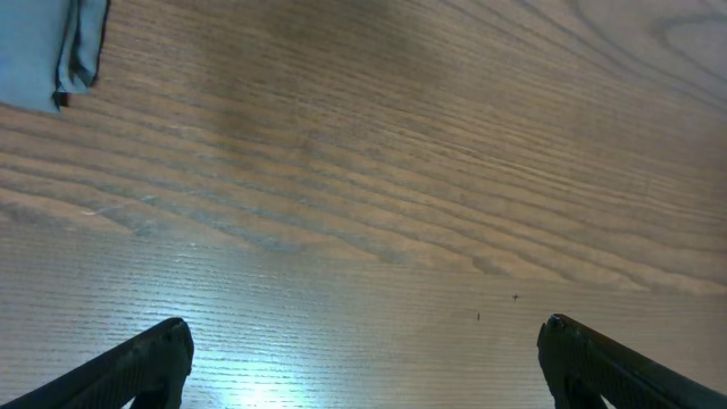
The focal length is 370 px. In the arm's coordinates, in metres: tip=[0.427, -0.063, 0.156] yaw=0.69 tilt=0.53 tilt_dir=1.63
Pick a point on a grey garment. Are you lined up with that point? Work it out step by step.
Grey garment: at (51, 28)
Spot straight below the gripper: (284, 245)
Gap right in the picture ≈ -0.125 m
Gap up in the picture ≈ 0.122 m
Picture right, in the arm's axes = (cos(yaw), sin(yaw)) = (cos(0.69), sin(0.69)) = (0.771, 0.637)
Picture up, in the arm's axes = (-sin(yaw), cos(yaw)) = (-0.637, 0.771)
Move = gap right · picture right + gap up · picture up = -0.125 · (0.771, 0.637) + 0.122 · (-0.637, 0.771) = (-0.174, 0.014) m
Goal = tip + move = (0.427, -0.063) + (-0.174, 0.014) = (0.253, -0.049) m
Distance to move = √((-0.174)² + 0.014²) = 0.175 m
Lined up (within 0.02 m)? 0.175 ≥ 0.02, so no
